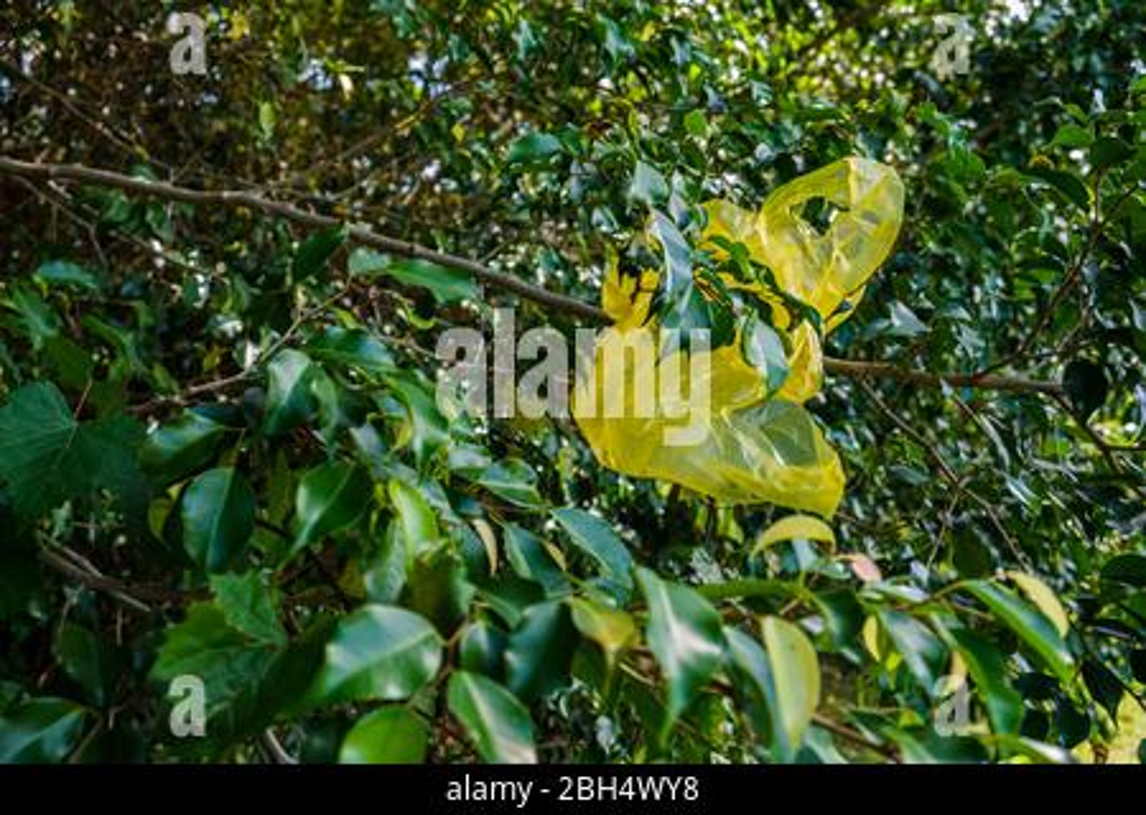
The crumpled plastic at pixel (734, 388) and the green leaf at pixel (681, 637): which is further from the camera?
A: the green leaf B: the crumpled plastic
B: the crumpled plastic
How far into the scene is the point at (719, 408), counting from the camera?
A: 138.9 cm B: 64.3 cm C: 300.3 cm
A: 138.9 cm
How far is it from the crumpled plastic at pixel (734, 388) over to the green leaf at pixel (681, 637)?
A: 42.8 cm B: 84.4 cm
A: 42.8 cm
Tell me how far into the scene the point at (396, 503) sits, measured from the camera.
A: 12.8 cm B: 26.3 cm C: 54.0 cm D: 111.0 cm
D: 111.0 cm
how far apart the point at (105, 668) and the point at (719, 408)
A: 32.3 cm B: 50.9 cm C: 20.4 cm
B: 50.9 cm
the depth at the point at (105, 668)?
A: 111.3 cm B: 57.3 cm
A: 111.3 cm
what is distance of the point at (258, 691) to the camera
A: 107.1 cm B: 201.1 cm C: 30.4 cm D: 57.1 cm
A: 107.1 cm
